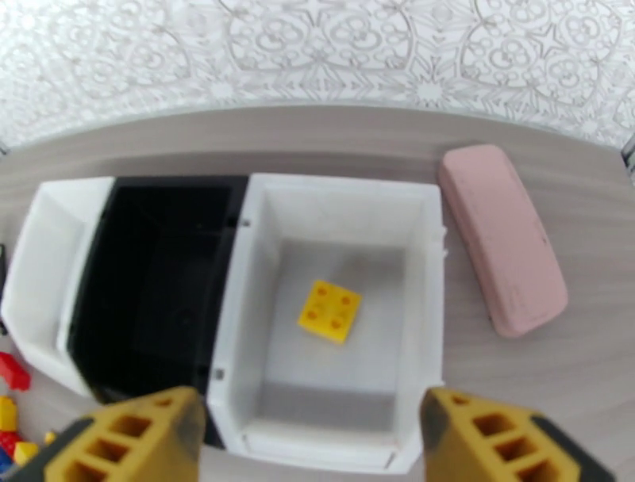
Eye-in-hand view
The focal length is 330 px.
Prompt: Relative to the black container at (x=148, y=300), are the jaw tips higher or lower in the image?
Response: lower

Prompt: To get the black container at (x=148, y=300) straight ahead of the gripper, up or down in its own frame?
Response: down

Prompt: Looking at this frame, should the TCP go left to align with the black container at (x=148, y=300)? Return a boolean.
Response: true

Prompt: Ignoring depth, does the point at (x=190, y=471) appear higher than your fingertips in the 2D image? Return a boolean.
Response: false

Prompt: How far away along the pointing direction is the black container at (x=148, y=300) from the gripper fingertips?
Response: 15.3 cm

